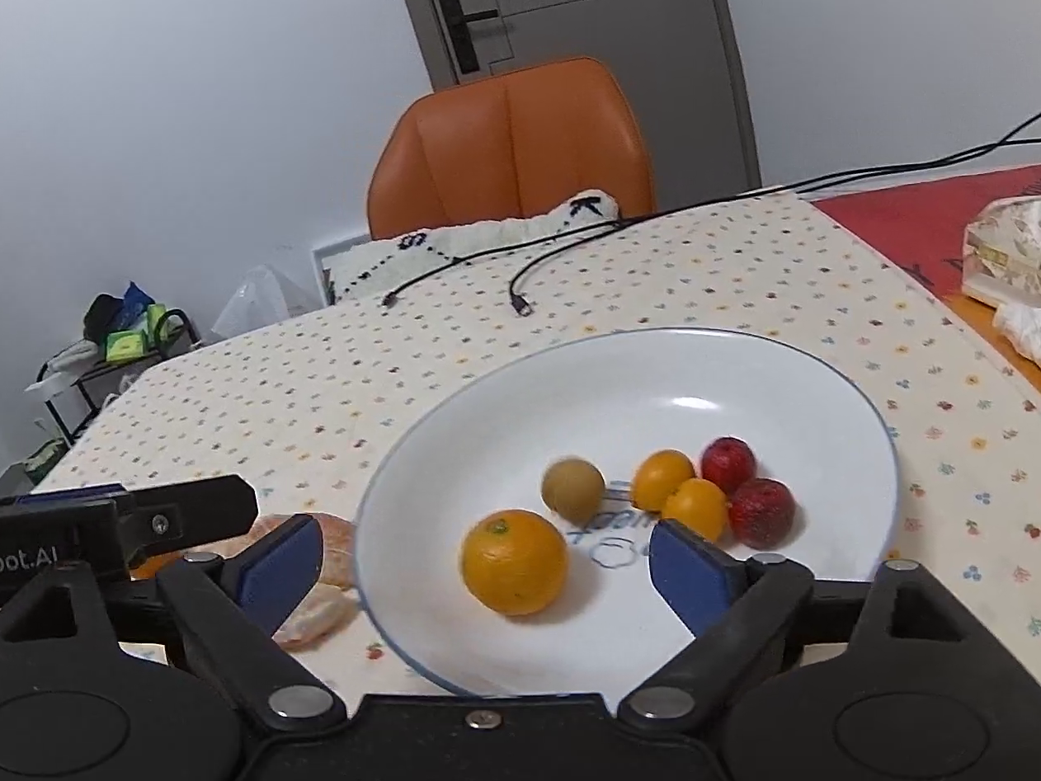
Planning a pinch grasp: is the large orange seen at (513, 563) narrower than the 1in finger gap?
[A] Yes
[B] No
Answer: B
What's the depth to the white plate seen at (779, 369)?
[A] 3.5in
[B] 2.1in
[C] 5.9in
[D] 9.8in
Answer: D
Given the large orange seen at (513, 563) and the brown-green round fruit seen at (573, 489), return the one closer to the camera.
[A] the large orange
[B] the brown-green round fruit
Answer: A
